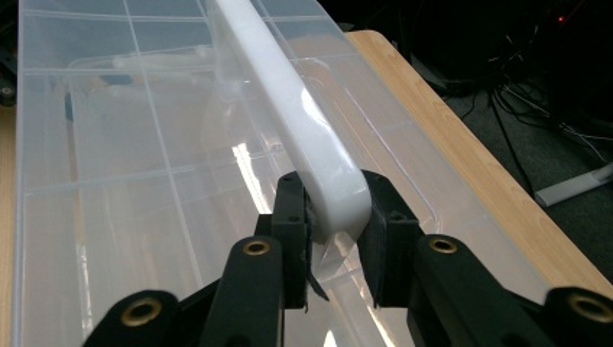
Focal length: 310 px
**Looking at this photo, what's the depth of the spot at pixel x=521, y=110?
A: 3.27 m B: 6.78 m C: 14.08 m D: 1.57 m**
D

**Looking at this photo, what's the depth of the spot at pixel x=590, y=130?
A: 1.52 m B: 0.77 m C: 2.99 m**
A

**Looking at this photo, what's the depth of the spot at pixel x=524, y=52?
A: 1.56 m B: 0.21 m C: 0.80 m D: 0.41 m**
A

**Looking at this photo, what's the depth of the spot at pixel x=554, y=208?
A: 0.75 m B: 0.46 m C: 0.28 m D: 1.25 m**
D

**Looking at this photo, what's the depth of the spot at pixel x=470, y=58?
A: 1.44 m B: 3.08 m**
A

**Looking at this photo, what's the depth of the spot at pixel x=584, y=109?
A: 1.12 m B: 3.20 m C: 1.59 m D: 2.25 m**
C

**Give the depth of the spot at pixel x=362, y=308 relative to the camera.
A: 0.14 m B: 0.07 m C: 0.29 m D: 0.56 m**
C

